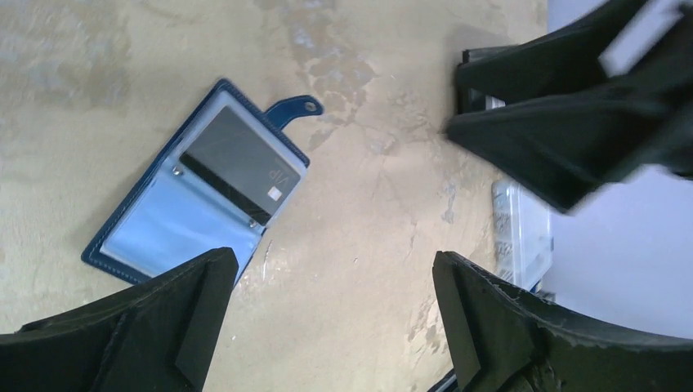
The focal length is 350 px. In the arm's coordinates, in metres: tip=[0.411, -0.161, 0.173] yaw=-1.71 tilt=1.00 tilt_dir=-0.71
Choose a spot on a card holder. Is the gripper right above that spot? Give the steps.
Card holder: pixel (207, 198)
Spot straight below the gripper: (211, 223)
Offset right in the picture: about -0.002 m
Offset up in the picture: about 0.019 m
Picture right, in the arm's axes = (cos(yaw), sin(yaw)) = (cos(-1.71), sin(-1.71)) = (-0.139, -0.990)
Picture up, in the arm's axes = (-sin(yaw), cos(yaw)) = (0.990, -0.139)
Move = offset right * picture right + offset up * picture up = -0.002 * (-0.139, -0.990) + 0.019 * (0.990, -0.139) = (0.019, -0.001) m
Target = tip + move = (0.411, -0.161) + (0.019, -0.001) = (0.430, -0.162) m
Distance to move = sqrt(0.019^2 + (-0.001)^2) = 0.019 m
Lined up (within 0.02 m)? 0.019 < 0.02, so yes
